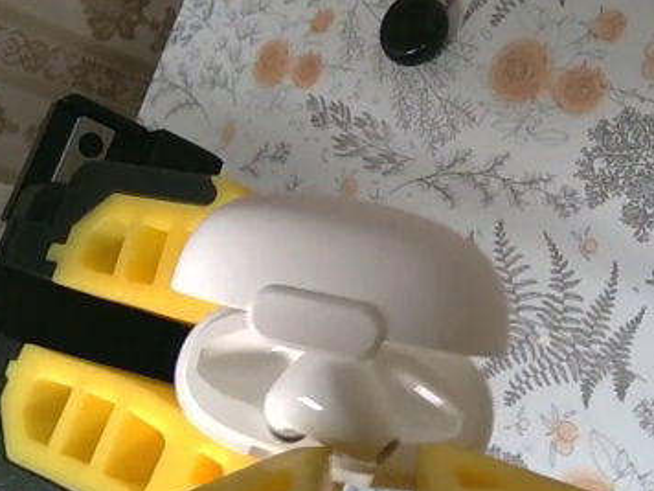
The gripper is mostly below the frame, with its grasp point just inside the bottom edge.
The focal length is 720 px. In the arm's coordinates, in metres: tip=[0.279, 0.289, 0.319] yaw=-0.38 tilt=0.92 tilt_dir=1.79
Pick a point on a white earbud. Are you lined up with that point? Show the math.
White earbud: pixel (324, 396)
Spot straight below the gripper: (374, 477)
Gap right in the picture ≈ -0.003 m
Gap up in the picture ≈ 0.011 m
Picture right, in the arm's axes = (cos(yaw), sin(yaw)) = (cos(-0.38), sin(-0.38)) = (0.929, -0.371)
Picture up, in the arm's axes = (-sin(yaw), cos(yaw)) = (0.371, 0.929)
Move = gap right · picture right + gap up · picture up = -0.003 · (0.929, -0.371) + 0.011 · (0.371, 0.929) = (0.001, 0.011) m
Goal = tip + move = (0.279, 0.289) + (0.001, 0.011) = (0.280, 0.300) m
Length of the move = √(0.001² + 0.011²) = 0.011 m
Lined up (within 0.02 m)? 0.011 < 0.02, so yes
